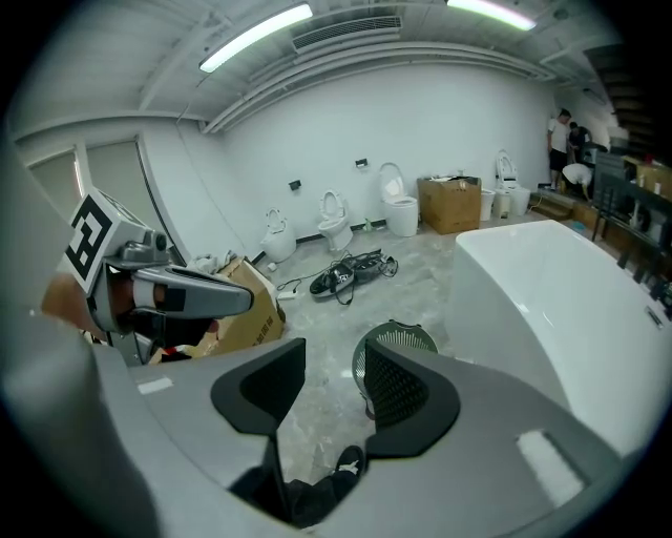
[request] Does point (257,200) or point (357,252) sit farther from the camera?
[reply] point (257,200)
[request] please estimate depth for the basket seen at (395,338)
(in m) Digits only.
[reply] 0.68
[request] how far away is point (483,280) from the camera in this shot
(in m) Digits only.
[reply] 0.41
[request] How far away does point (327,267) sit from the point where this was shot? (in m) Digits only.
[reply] 1.85
